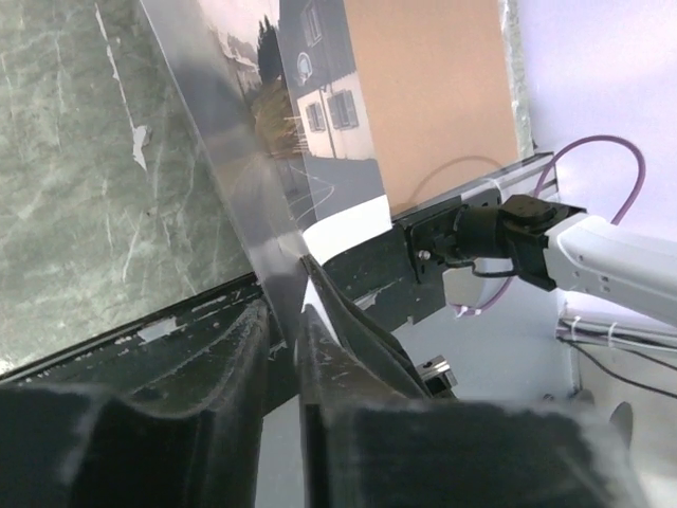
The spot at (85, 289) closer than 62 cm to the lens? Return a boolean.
true

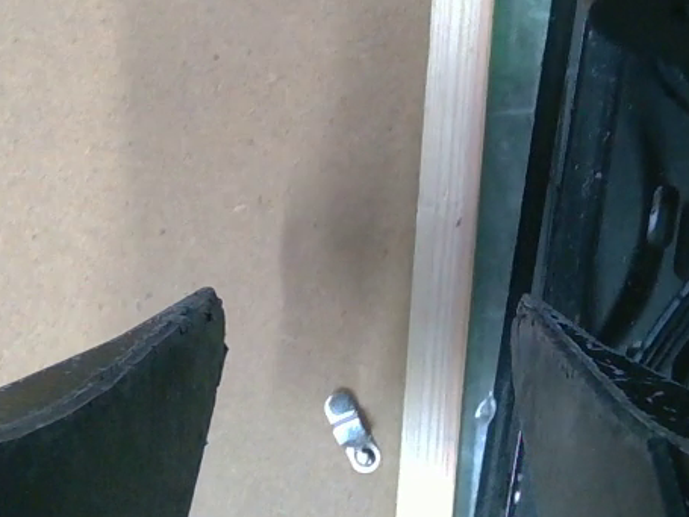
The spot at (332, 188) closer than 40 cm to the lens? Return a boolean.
true

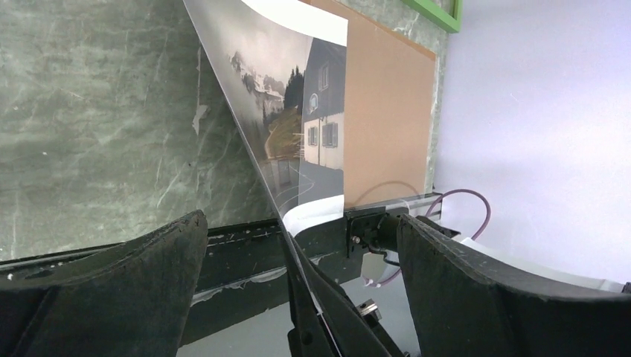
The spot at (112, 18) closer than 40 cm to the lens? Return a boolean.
true

